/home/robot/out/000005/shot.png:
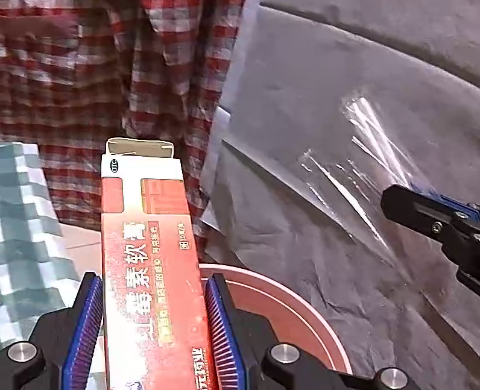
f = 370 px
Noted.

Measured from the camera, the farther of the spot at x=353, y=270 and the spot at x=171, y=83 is the spot at x=171, y=83.
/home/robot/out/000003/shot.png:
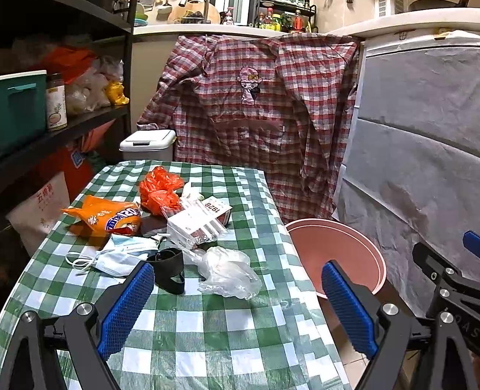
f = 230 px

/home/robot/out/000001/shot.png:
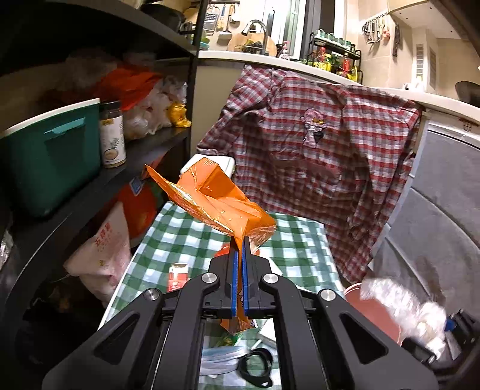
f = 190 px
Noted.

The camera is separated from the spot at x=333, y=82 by 63 cm.
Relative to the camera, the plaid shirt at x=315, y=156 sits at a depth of 69 cm.
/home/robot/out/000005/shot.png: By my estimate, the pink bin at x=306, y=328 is 38 cm from the camera.
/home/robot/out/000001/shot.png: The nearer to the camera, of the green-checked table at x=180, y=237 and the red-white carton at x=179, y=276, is the red-white carton.
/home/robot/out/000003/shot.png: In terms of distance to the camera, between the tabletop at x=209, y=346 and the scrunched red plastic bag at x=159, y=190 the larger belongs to the scrunched red plastic bag.
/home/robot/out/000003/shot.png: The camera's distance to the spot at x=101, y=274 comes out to 27 cm.
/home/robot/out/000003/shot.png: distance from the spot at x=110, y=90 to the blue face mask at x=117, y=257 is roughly 84 cm
